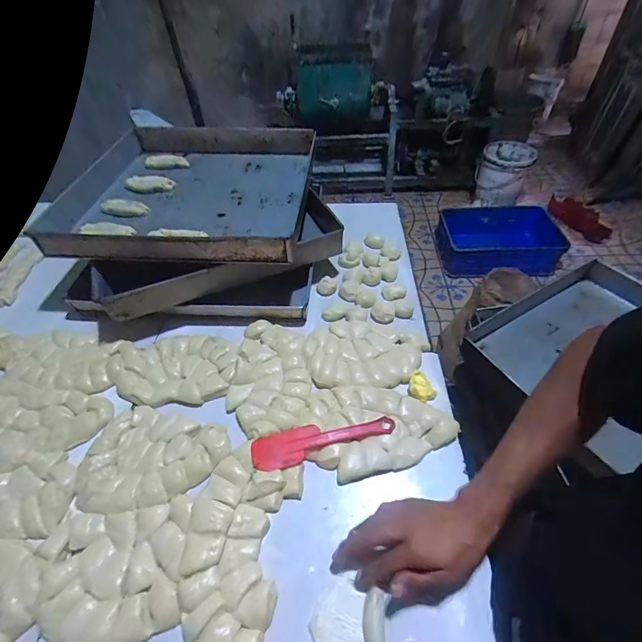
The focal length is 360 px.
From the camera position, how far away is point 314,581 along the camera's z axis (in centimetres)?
40.5

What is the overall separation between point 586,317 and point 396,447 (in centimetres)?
69.4

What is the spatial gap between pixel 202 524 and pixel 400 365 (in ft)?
1.174

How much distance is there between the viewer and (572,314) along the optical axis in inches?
34.70

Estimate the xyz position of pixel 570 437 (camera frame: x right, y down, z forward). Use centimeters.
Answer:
(25.9, 12.1, 37.3)

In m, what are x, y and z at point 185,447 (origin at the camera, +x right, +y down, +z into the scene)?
(-0.189, 0.177, 0.502)

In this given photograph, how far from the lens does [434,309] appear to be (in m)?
1.957

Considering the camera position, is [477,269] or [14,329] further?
[477,269]

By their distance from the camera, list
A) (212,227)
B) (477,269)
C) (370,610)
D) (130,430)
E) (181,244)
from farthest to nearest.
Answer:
(477,269), (212,227), (181,244), (130,430), (370,610)

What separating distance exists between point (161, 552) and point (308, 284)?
0.488m

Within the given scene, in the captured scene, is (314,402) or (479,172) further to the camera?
(479,172)

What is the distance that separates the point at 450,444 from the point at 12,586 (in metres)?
0.550

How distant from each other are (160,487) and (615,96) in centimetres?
289.3

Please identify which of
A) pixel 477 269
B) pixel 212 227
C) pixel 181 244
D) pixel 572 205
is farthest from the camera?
pixel 572 205

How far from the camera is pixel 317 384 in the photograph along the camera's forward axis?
0.577 metres

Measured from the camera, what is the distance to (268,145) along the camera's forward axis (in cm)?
90.9

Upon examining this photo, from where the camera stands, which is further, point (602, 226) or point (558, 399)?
point (602, 226)

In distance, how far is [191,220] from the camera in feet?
2.407

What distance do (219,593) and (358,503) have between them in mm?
185

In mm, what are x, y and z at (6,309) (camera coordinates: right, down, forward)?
(-629, -22, 720)

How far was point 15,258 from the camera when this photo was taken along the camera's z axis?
818 mm

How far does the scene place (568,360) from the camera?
0.402 m

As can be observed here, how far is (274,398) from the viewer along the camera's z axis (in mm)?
554
